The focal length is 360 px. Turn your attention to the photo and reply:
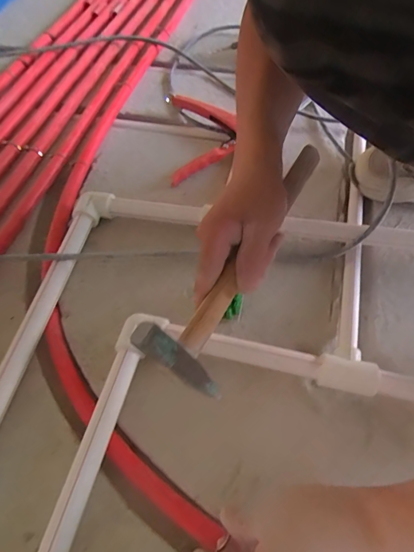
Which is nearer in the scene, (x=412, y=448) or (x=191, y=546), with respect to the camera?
(x=191, y=546)

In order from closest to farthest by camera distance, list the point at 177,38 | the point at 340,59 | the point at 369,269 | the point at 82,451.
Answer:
the point at 340,59
the point at 82,451
the point at 369,269
the point at 177,38

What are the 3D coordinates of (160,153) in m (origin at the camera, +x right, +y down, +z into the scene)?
(-0.078, -0.208, 0.627)

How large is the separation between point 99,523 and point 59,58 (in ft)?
2.732

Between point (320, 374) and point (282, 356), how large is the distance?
4.3 centimetres

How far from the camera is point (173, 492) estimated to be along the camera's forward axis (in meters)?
0.335

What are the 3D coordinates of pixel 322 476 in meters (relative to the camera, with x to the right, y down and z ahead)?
(0.114, 0.198, 0.334)

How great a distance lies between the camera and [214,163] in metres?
0.578

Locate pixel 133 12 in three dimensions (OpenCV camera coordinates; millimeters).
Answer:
(-174, -628, 901)

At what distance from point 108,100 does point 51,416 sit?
1.868 ft

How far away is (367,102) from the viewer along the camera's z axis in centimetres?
27.5

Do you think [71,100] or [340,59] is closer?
[340,59]

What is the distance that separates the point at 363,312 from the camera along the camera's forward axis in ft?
1.426

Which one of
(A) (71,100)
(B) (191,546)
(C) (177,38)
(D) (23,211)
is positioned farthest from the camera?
(C) (177,38)

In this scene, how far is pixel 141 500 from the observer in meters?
0.332

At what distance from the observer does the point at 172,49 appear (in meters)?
0.787

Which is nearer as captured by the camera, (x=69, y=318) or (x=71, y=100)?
(x=69, y=318)

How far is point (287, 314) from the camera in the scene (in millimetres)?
440

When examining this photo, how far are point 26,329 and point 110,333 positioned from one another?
9.3cm

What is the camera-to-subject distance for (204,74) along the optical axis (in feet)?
2.464

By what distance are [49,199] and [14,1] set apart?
75.9cm

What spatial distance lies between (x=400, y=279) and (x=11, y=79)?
805mm

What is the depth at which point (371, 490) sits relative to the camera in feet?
0.828
